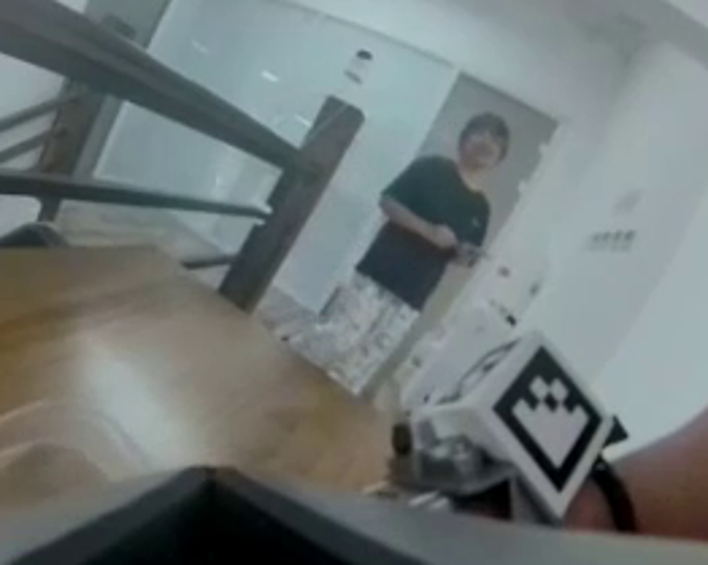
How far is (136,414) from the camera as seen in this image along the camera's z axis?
30.8 centimetres

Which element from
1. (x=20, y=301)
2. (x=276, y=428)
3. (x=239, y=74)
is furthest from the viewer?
(x=239, y=74)

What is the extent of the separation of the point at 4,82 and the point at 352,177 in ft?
9.41

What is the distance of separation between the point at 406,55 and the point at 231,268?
2.93 m

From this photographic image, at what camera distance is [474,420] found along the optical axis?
0.20 meters

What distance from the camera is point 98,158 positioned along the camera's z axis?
3386mm

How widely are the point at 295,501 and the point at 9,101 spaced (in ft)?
7.50

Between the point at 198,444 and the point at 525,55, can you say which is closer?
the point at 198,444

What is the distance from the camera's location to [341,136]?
171.0 centimetres

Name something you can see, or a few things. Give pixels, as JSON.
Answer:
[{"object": "person", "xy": [422, 220]}]

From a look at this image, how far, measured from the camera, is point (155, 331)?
440 millimetres

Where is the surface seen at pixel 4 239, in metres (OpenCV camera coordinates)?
(-1.796, -0.230, 1.596)

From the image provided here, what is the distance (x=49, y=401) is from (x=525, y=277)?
3.05 metres

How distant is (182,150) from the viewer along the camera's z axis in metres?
3.48

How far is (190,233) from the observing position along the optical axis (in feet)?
11.93

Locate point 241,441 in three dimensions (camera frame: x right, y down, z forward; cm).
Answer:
(-10.1, 15.7, 37.7)

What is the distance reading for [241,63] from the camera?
3.60 m

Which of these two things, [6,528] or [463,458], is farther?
[463,458]
